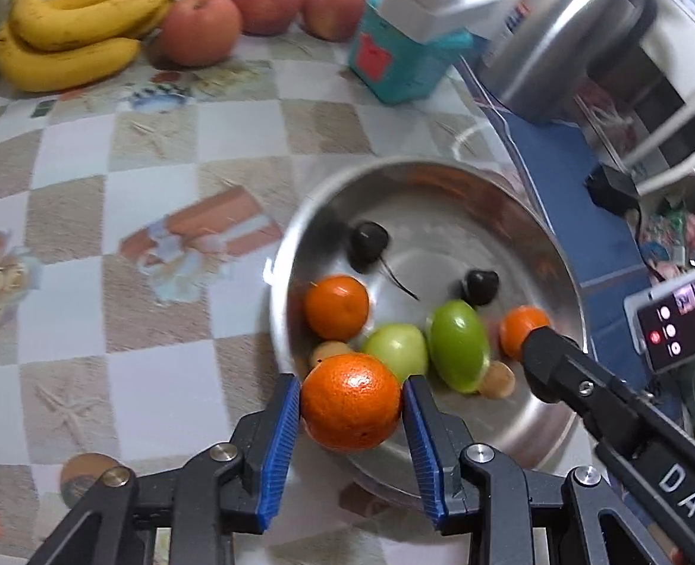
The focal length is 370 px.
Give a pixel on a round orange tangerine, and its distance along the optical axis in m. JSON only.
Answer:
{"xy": [352, 400], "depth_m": 0.105}

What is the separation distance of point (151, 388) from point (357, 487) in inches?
4.99

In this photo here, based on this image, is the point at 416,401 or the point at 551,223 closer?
the point at 416,401

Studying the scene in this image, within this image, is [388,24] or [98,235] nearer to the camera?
[98,235]

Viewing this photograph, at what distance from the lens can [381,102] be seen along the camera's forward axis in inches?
11.72

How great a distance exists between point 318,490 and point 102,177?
239mm

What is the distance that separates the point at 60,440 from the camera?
0.142m

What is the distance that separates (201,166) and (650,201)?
0.578 m

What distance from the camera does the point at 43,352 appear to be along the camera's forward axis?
156 mm

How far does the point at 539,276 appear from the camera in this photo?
0.261 m

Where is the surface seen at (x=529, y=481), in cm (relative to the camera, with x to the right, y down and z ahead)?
(4.2, 4.6, 6.8)

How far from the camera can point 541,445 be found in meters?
0.199

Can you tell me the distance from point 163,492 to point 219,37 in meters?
0.300

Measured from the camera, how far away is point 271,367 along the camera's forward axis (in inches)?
7.71

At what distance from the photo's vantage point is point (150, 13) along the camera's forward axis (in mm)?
211

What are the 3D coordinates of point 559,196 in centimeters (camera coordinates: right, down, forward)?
(22.3, -9.1, 33.0)

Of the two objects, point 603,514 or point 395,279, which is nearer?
point 603,514

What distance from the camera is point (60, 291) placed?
17.0 cm
